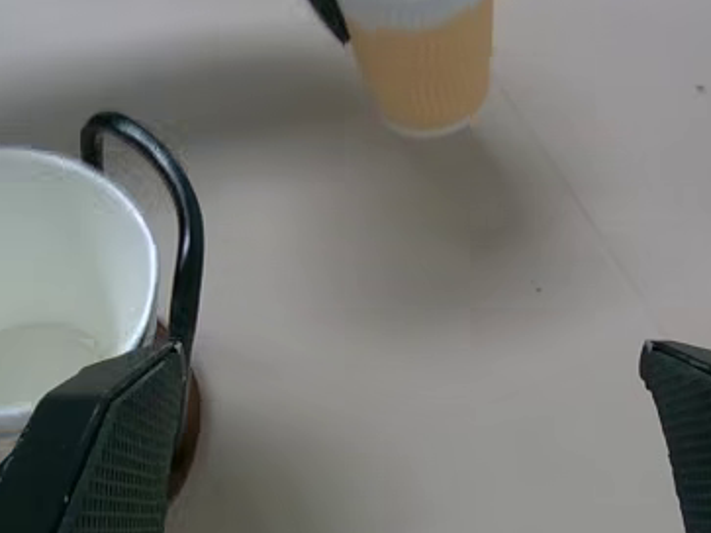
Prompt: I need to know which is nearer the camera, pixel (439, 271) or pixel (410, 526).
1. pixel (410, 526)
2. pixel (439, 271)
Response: 1

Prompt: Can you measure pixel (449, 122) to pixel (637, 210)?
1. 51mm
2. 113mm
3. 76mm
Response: 2

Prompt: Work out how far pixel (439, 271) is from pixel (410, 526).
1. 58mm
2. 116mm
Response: 2

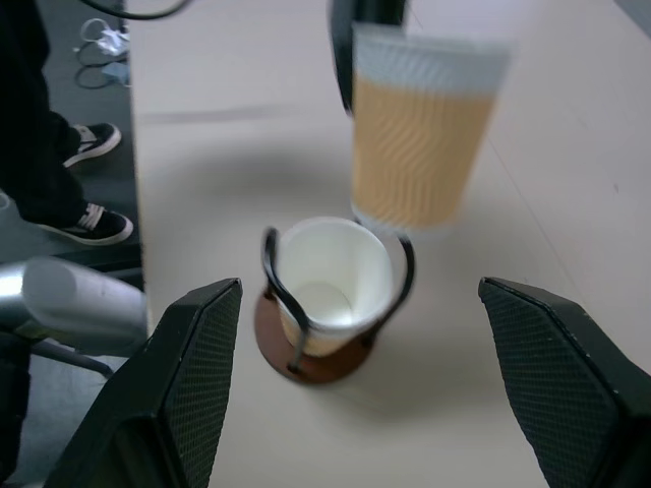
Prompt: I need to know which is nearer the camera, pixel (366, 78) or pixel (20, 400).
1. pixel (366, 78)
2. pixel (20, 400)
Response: 1

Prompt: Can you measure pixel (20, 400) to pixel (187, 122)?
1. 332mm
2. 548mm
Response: 1

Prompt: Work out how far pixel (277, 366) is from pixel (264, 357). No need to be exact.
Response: 14mm.

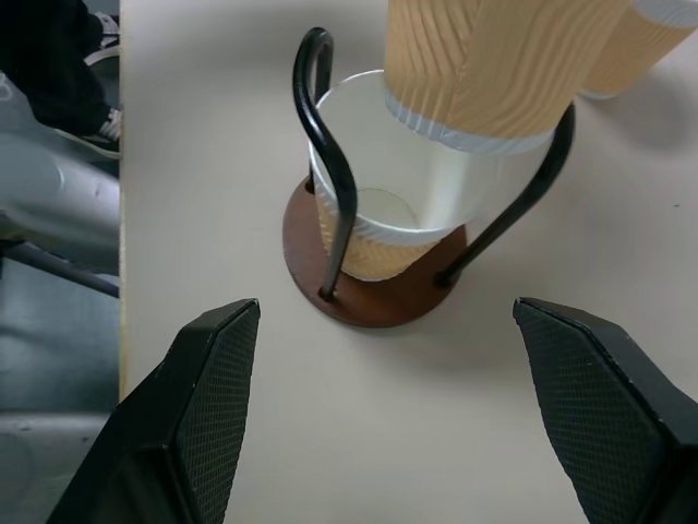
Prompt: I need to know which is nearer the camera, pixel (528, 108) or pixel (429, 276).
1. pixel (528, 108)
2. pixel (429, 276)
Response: 1

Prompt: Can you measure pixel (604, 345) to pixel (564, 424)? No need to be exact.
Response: 20mm.

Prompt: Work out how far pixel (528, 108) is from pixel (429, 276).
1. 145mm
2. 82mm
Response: 1

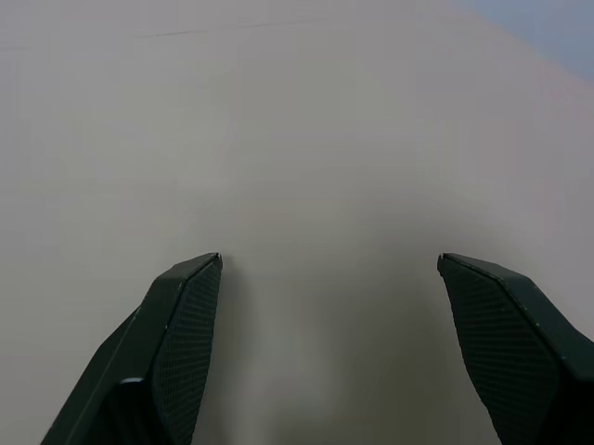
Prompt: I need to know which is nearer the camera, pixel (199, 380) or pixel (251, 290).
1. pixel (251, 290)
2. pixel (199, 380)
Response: 2

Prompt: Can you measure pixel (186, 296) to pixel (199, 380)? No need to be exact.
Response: 19mm.

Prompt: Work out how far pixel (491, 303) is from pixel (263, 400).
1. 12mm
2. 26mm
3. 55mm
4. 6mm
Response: 3

